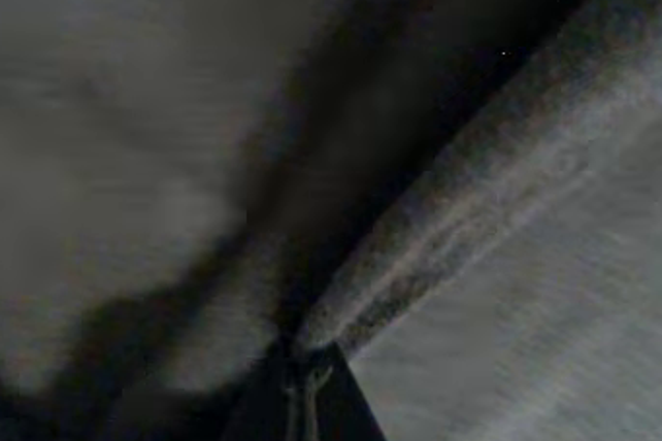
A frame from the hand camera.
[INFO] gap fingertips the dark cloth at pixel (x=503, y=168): 0.042 meters.
